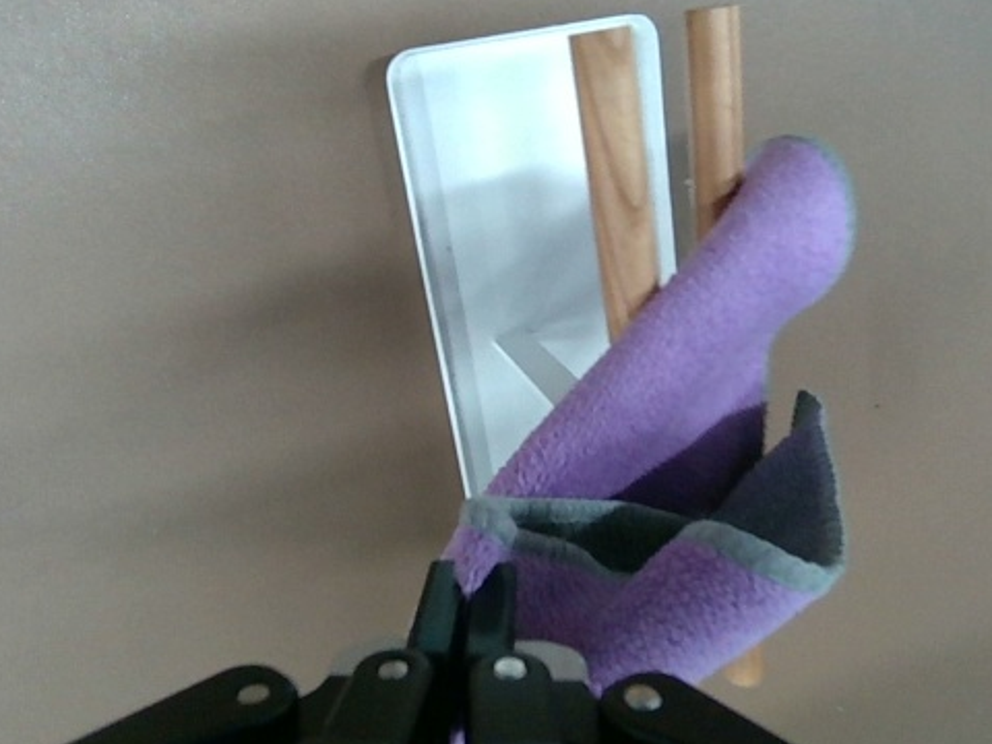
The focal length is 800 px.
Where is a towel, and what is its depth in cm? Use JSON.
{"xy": [664, 542], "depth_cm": 17.7}
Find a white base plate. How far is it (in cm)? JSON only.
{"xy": [484, 110], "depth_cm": 30.3}
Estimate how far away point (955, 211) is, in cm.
38.7
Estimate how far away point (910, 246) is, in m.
0.386
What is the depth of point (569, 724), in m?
0.112
